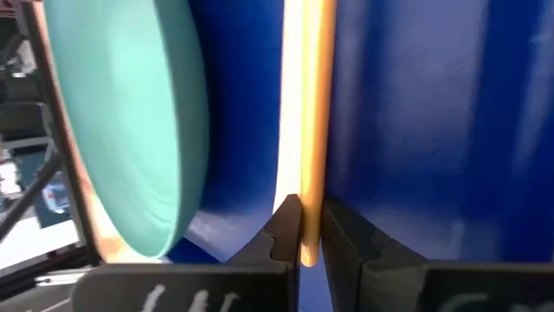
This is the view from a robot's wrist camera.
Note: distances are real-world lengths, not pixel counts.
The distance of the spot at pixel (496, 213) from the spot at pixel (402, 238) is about 3.1 cm.
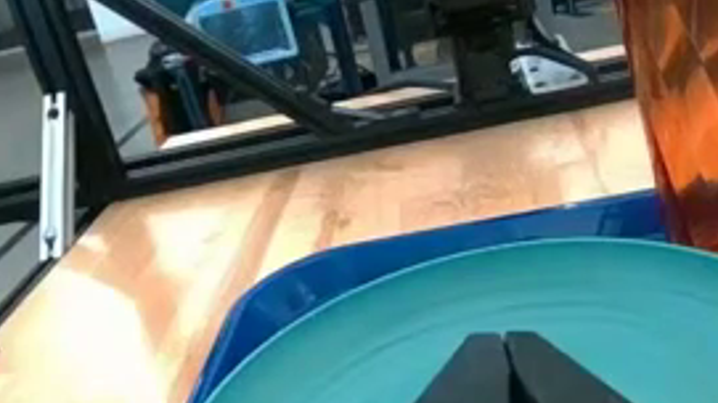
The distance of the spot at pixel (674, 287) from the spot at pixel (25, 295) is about 46.5 cm.
